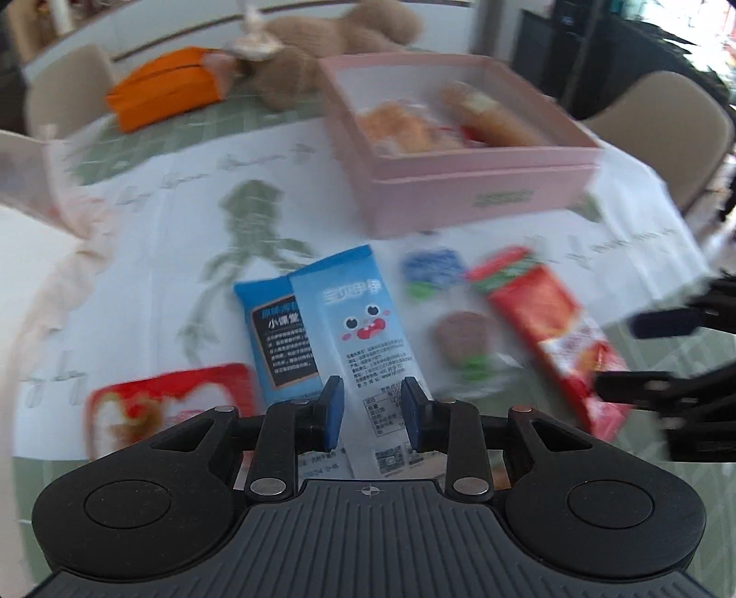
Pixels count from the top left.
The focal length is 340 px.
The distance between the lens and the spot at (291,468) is 6.6 cm.
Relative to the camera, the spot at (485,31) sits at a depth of 211.6 cm.
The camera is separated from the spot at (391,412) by 15.5 cm.
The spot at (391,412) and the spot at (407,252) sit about 11.3 cm from each other.
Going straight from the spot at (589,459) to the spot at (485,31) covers 326.4 cm.
